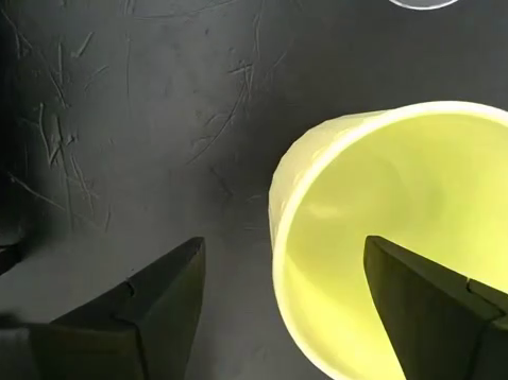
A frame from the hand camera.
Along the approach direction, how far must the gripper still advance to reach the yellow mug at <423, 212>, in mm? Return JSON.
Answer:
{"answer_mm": 60}
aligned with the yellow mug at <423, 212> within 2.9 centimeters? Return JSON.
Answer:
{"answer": false}
